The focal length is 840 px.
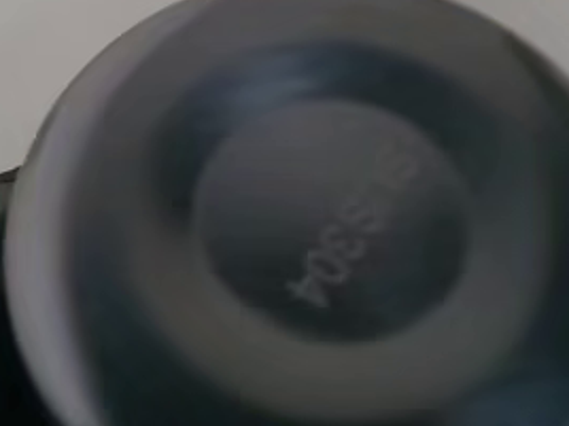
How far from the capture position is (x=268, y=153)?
67 millimetres

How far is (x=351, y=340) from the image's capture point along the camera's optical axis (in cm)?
6.2

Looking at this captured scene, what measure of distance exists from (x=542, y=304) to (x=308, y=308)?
0.02 meters

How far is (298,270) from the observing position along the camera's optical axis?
64 mm

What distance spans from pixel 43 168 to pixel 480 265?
34mm

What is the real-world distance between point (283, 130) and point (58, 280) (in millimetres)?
21

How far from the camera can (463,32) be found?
2.83 inches

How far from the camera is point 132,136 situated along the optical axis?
6.6 cm

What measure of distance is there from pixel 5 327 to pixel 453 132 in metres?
0.04

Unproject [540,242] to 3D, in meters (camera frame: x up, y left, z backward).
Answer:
(-0.002, -0.019, -0.065)

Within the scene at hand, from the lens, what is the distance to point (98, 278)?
0.06m

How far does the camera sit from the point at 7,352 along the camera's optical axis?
2.70 inches

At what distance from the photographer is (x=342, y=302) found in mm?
63

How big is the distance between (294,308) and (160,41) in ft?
0.08

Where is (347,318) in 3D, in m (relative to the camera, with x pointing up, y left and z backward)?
(-0.008, -0.004, -0.063)

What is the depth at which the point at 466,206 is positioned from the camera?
0.07 metres

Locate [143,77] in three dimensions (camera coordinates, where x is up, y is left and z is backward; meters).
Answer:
(0.011, 0.012, -0.069)

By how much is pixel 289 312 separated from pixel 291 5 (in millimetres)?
28
